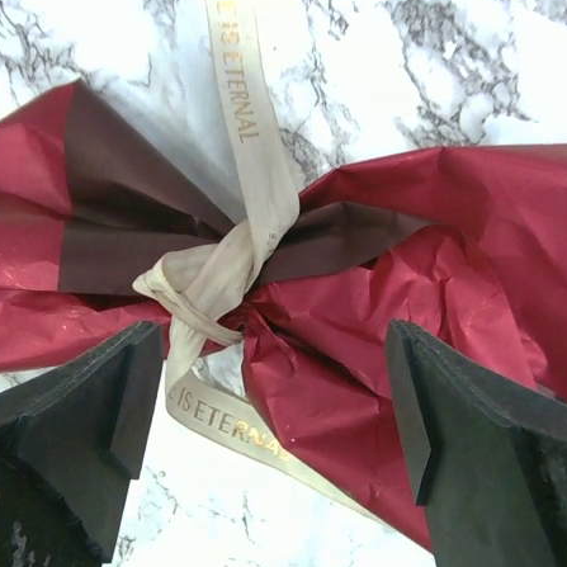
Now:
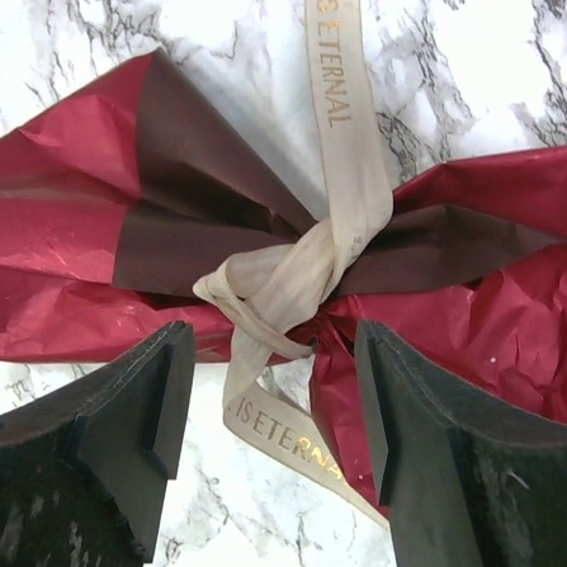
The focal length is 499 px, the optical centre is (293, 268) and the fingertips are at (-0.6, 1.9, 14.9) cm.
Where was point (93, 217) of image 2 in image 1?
[33, 233]
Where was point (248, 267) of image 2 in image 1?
[181, 264]
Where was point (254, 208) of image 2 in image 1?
[179, 217]
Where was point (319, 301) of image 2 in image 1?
[243, 291]
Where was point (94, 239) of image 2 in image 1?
[36, 252]
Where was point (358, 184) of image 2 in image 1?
[269, 190]
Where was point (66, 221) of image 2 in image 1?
[7, 238]
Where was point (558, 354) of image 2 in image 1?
[440, 315]
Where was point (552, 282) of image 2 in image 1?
[430, 257]
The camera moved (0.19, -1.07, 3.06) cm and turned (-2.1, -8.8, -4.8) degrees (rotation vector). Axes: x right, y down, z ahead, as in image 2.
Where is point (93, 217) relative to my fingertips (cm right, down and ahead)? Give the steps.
Same point in image 1: (33, 233)
Lens distortion: small
Without the rotation = (33, 233) rotated by (2.1, 8.8, 4.8) degrees = (127, 200)
Parallax in x = 127 − 93 = 34 px
Pixels from centre = 127 − 293 = -166 px
Depth = (focal length × move right − pixels from centre × move ahead) / parallax = (499 × 0.19 − (-166) × 3.06) / 34 = (94.81 − (-507.96)) / 34 = 602.77 / 34 = 17.7 cm
Right of the camera = (x − centre x) × depth / focal length = (93 − 293) × 17.7 / 499 = -7.1 cm
Down from the camera = (y − centre y) × depth / focal length = (217 − 268) × 17.7 / 499 = -1.8 cm
From the fingertips = (right, down, depth) − fingertips = (-7.1, -1.8, 17.7) − (-0.6, 1.9, 14.9) = (-6.5, -3.7, 2.8) cm
Is that point where the fingertips would close? no
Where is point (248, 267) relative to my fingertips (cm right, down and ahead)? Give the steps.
Same point in image 1: (181, 264)
Lens distortion: small
Without the rotation = (181, 264) rotated by (2.1, 8.8, 4.8) degrees = (261, 240)
Parallax in y = 240 − 267 = -27 px
Pixels from centre = 240 − 268 = -28 px
Depth = (focal length × move down − pixels from centre × move ahead) / parallax = (499 × (-1.07) − (-28) × 3.06) / (-27) = (-533.93 − (-85.68)) / (-27) = -448.25 / (-27) = 16.6 cm
Right of the camera = (x − centre x) × depth / focal length = (248 − 293) × 16.6 / 499 = -1.5 cm
Down from the camera = (y − centre y) × depth / focal length = (267 − 268) × 16.6 / 499 = 0.0 cm
From the fingertips = (right, down, depth) − fingertips = (-1.5, 0.0, 16.6) − (-0.6, 1.9, 14.9) = (-0.9, -1.9, 1.7) cm
Is that point where the fingertips would close? no
